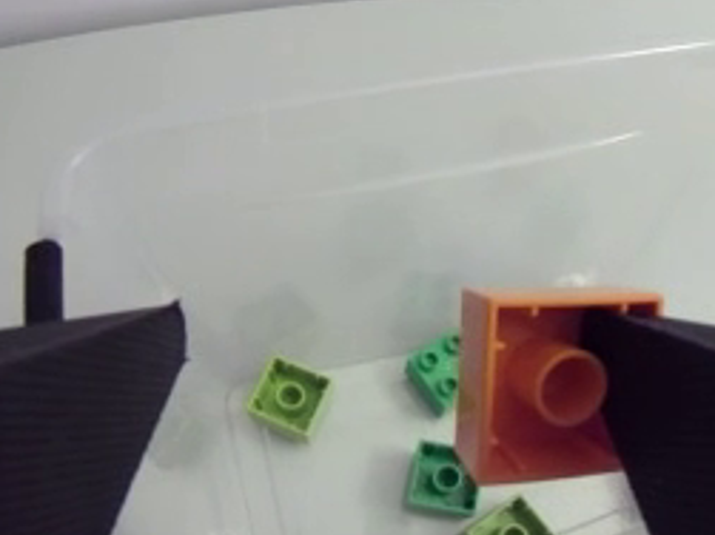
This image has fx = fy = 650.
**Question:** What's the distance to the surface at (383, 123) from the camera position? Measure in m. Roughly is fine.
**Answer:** 0.20m

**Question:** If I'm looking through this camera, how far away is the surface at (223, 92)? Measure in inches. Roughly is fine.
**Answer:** 17in

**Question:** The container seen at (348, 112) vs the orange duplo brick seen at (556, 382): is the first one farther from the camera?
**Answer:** yes

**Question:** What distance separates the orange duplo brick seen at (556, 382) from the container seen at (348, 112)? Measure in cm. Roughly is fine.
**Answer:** 12cm

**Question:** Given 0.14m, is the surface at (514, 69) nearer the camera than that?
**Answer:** no

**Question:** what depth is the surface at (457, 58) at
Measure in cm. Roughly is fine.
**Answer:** 44cm

